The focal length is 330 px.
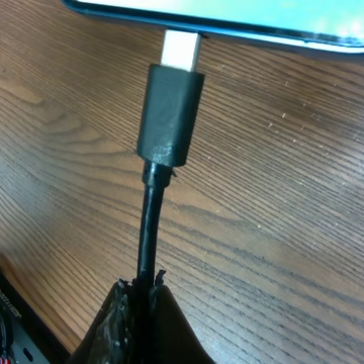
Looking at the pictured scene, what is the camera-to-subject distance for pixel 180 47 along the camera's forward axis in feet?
0.270

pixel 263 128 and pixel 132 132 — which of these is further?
pixel 132 132

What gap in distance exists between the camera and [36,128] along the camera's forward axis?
0.357 meters

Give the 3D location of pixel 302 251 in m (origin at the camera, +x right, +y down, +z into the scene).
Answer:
(0.080, 0.047, 0.229)

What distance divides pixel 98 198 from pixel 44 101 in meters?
0.136

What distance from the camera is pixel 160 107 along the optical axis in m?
0.087

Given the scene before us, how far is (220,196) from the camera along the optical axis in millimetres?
256

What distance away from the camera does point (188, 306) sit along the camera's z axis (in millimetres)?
262

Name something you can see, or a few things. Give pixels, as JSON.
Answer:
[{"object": "charger cable", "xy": [151, 227]}]

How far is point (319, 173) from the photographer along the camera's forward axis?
0.745ft

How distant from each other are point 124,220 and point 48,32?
0.767 feet

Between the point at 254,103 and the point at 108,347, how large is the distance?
0.219 meters

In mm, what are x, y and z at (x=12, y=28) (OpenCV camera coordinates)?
(-210, -192, 386)

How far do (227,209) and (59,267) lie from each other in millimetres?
189

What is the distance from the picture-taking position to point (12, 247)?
0.366m

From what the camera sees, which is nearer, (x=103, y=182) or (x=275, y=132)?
(x=275, y=132)

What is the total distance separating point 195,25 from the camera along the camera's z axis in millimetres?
74
